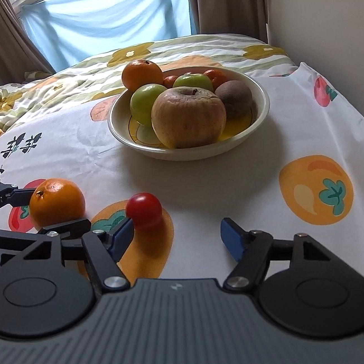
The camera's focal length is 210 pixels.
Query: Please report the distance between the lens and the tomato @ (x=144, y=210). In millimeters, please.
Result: Approximately 168 millimeters
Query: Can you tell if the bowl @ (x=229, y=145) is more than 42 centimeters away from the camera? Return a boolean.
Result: False
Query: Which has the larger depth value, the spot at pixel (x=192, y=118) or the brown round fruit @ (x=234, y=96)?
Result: The brown round fruit @ (x=234, y=96)
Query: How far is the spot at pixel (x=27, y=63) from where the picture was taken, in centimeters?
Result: Approximately 119.5 centimeters
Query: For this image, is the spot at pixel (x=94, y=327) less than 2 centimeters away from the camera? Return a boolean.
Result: False
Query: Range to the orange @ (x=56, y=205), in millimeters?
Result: Approximately 159 millimeters
